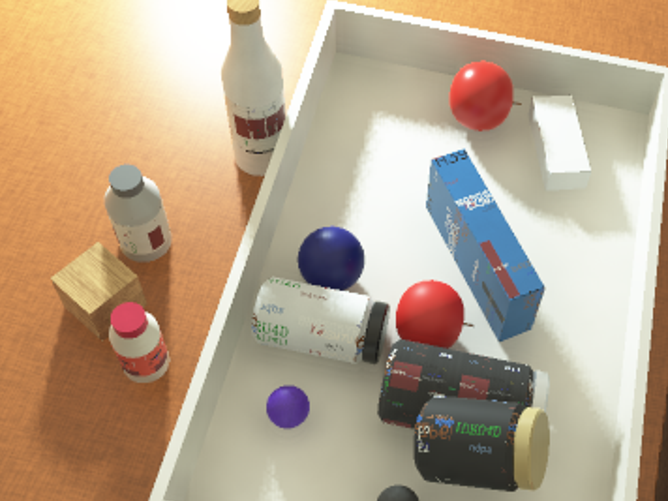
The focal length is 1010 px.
* **the jar at pixel (481, 443) z distance from camera:** 81.2 centimetres
* **the box at pixel (560, 143) observed depth:** 109.3 centimetres
* **the bottle at pixel (252, 85) depth from viewpoint:** 99.6 centimetres
* **camera range to point (295, 141):** 108.6 centimetres
* **point (364, 21) depth value:** 115.3 centimetres
